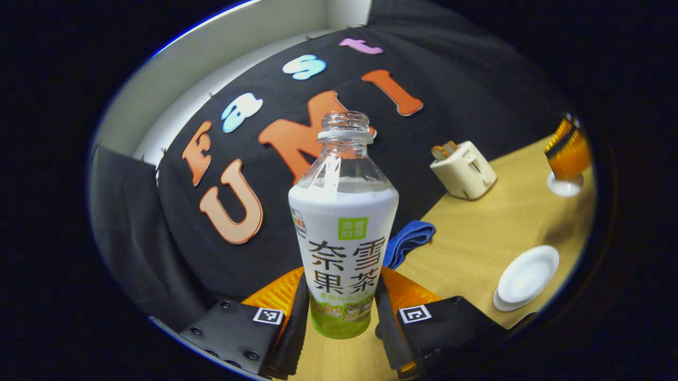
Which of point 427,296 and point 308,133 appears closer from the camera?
point 427,296

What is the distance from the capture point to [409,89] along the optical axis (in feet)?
1.729

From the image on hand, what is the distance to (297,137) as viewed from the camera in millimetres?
529

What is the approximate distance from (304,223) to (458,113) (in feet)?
2.773

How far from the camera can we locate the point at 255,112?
560mm

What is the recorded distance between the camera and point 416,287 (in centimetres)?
8.6

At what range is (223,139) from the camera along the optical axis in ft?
1.823

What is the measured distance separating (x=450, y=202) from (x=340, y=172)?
0.583m

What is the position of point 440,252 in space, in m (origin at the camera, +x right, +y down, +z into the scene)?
(0.237, 0.155, 0.319)

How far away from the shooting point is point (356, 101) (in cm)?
52.1

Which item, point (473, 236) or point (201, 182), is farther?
point (201, 182)

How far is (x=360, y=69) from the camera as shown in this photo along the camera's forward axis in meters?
0.508

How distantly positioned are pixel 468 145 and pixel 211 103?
116.9 cm

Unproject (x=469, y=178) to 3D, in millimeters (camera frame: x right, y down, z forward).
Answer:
(370, -49, 371)

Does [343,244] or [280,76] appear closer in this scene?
[343,244]

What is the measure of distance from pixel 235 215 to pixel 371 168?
599mm

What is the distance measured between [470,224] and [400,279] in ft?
1.160

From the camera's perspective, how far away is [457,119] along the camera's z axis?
54.7 cm

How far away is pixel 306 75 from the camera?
55.3 centimetres

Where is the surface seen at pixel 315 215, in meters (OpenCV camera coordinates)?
(-0.009, 0.010, 0.070)

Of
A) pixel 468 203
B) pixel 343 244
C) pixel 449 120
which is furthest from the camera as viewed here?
pixel 449 120

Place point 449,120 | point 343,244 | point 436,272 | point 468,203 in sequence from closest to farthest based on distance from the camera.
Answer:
point 343,244
point 436,272
point 468,203
point 449,120

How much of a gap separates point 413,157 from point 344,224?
569mm
